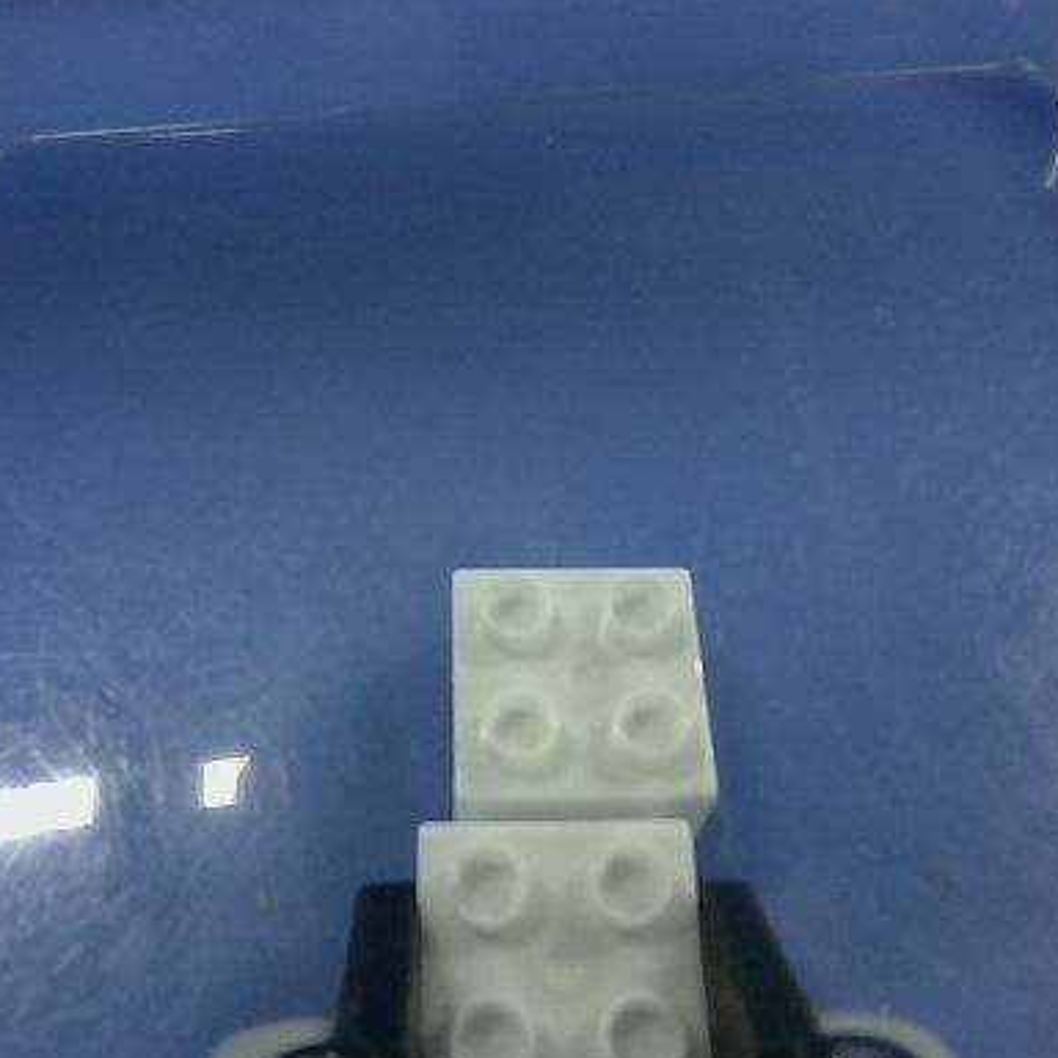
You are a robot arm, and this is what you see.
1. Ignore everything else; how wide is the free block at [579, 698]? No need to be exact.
It measures about 3 centimeters.
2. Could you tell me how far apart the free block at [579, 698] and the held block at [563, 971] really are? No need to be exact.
Estimated: 3 centimeters.
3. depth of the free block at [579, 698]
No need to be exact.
16 centimeters, roughly.
